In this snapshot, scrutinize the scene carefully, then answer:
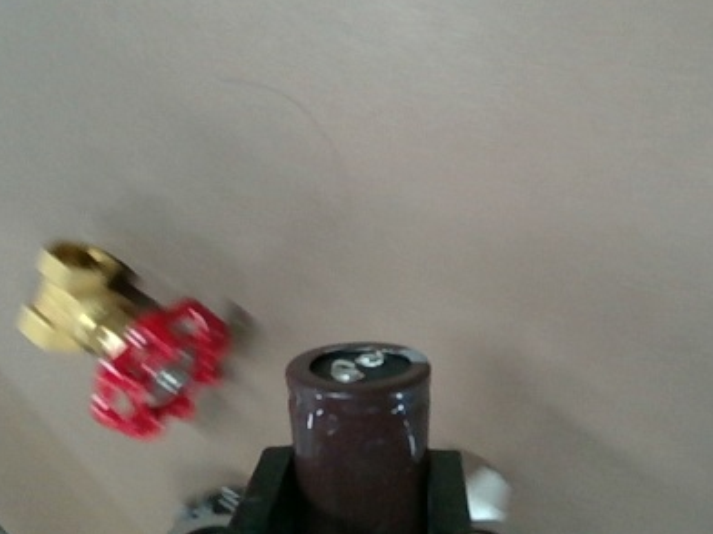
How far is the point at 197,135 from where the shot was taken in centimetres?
25.4

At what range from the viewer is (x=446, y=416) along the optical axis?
0.818 feet

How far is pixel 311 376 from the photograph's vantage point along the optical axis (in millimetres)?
143

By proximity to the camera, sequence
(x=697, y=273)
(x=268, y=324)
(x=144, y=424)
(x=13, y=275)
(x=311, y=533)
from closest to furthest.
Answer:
(x=311, y=533)
(x=697, y=273)
(x=144, y=424)
(x=268, y=324)
(x=13, y=275)

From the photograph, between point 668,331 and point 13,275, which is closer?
point 668,331

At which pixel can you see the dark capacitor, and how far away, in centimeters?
[359, 491], 13.9 centimeters

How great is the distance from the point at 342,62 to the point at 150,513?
0.193 m

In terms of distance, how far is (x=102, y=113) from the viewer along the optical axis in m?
0.263

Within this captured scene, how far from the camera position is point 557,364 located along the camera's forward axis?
0.235 metres

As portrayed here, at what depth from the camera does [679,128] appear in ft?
0.691

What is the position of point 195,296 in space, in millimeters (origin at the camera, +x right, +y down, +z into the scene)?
(-59, 11, 267)

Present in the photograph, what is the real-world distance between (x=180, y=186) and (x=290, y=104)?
51mm

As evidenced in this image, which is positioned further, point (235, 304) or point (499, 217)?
point (235, 304)

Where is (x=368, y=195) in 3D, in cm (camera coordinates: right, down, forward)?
(0.4, -2.5, 24.2)

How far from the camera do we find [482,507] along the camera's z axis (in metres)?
0.230

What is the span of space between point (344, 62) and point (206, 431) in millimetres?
148

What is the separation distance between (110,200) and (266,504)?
0.548 ft

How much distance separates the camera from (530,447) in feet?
0.798
